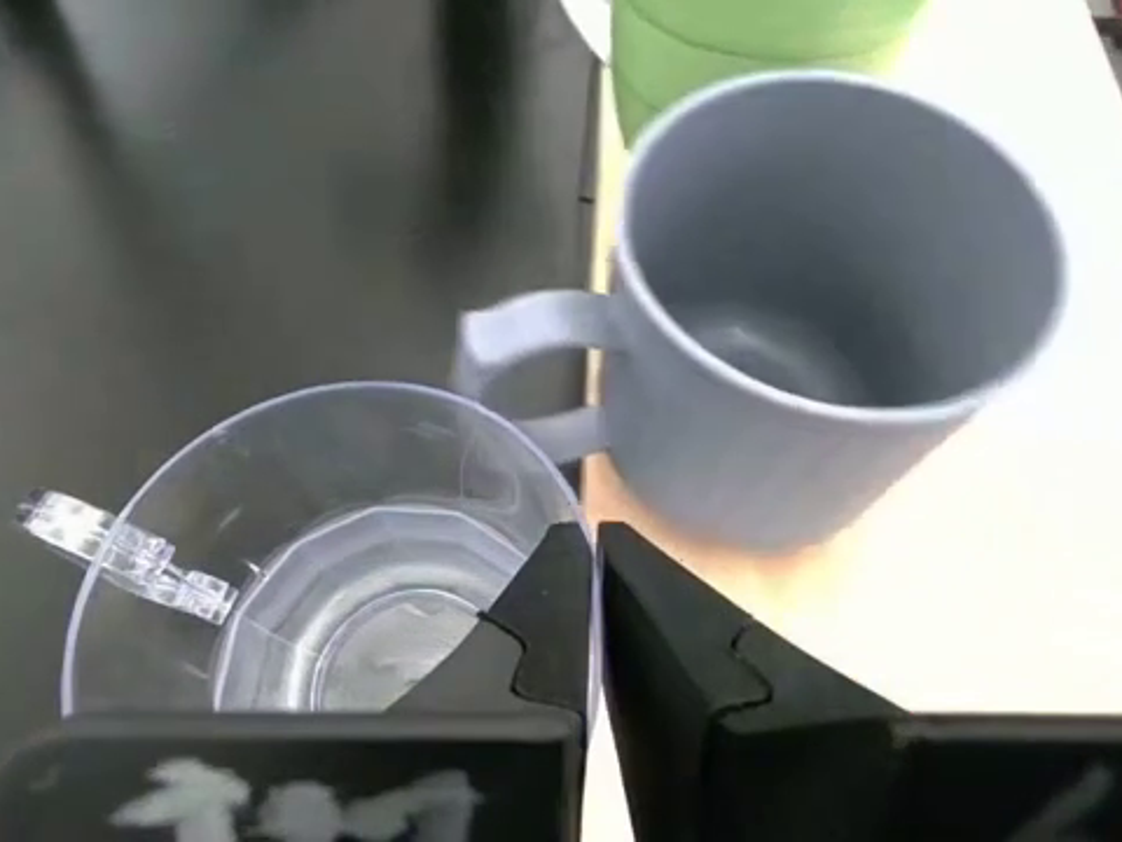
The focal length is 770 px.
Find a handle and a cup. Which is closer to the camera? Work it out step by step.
Handle: pixel (188, 585), depth ≈ 13.3 cm
Cup: pixel (830, 305), depth ≈ 20.6 cm
Compare the depths: 13.3 < 20.6
Closer: handle
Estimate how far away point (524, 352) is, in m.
0.147
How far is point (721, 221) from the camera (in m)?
0.188
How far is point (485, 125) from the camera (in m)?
0.480
